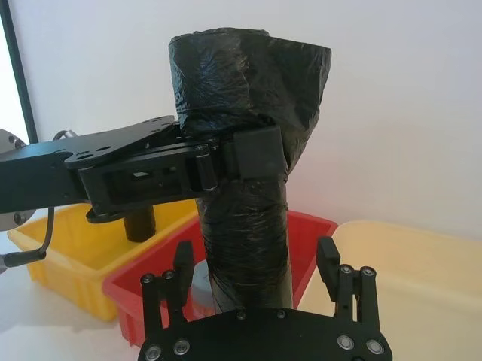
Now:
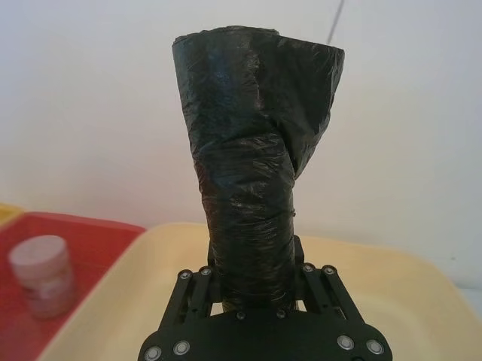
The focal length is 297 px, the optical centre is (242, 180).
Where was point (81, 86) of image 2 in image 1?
hidden
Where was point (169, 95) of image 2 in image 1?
[335, 92]
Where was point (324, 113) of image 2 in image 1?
on the gripper
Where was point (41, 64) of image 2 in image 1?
hidden
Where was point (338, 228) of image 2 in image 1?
out of view
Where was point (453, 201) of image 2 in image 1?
out of view
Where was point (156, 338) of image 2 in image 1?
on the gripper
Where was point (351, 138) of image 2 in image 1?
out of view
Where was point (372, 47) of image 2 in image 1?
out of view
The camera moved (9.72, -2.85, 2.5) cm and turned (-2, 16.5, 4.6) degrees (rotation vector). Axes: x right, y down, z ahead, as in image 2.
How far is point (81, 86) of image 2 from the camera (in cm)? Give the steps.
In image 1: hidden, so can't triangulate
Depth by eye: about 43.0 cm
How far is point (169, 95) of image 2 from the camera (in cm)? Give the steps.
In image 1: (335, 92)
Lens distortion: small
Corrected for the turn = (335, 92) rotated by (2, -16.5, -4.6) degrees = (240, 81)
Parallax in x = 240 - 169 = 71 px
Pixels from centre = 240 - 242 = -2 px
Depth = (focal length * move right - pixels from centre * move ahead) / parallax = (297 * 9.72 - (-2) * 2.5) / 71 = (2886.84 - (-5)) / 71 = 2891.84 / 71 = 40.7 cm
